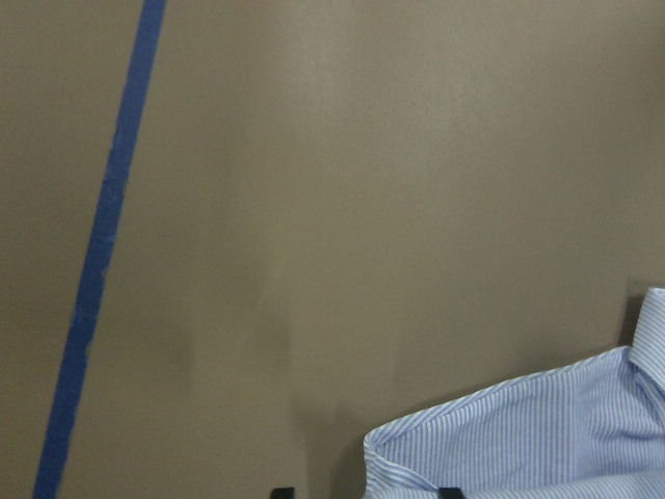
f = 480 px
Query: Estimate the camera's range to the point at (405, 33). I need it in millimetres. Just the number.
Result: 264
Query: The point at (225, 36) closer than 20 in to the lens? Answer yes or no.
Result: Yes
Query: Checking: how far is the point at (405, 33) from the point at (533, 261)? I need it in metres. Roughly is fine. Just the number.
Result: 0.14
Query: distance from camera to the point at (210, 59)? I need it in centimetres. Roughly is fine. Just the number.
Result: 23
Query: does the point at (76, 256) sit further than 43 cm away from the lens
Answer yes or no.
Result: No
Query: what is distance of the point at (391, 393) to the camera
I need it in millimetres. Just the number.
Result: 230
